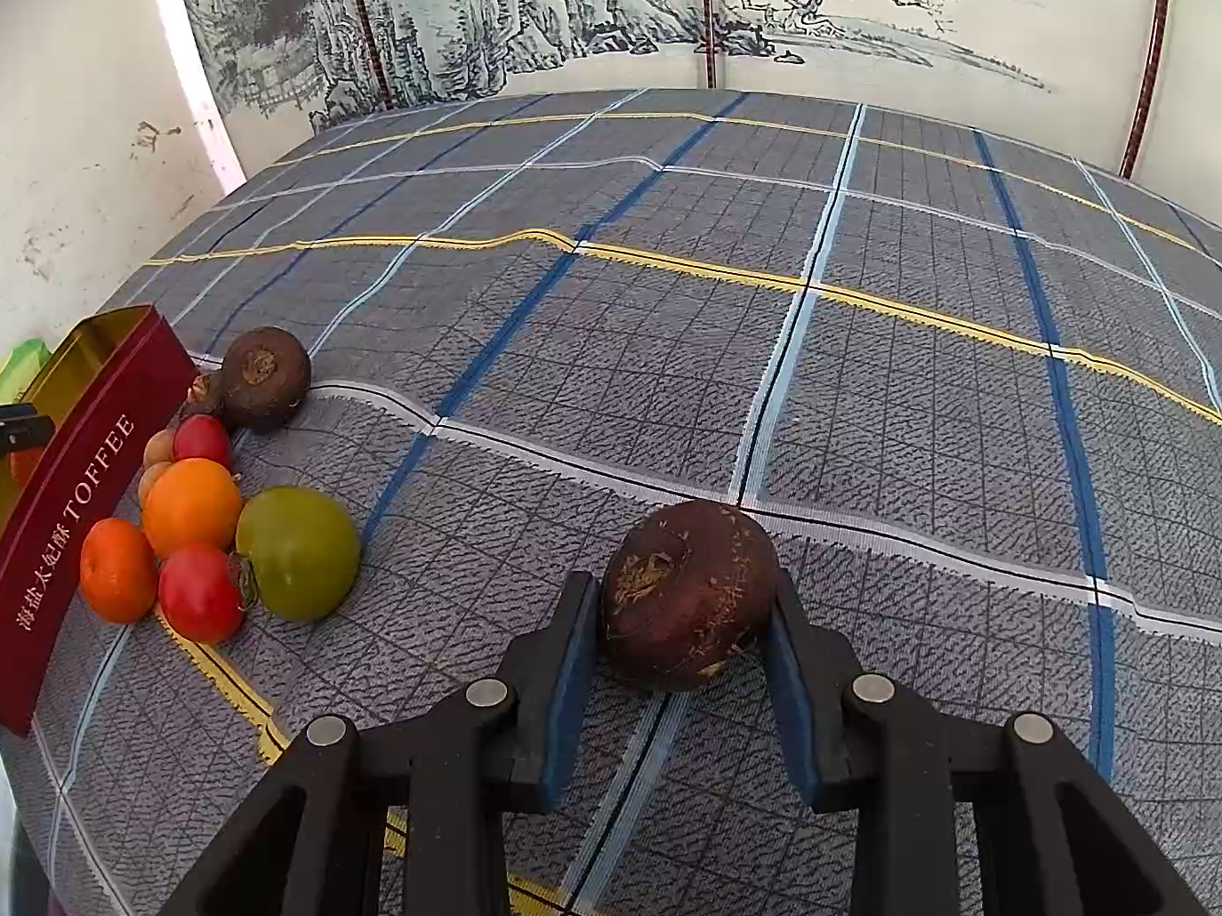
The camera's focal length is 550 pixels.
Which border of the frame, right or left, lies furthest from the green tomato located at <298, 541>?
right
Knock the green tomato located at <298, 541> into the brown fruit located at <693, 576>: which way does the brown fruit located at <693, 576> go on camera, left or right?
right
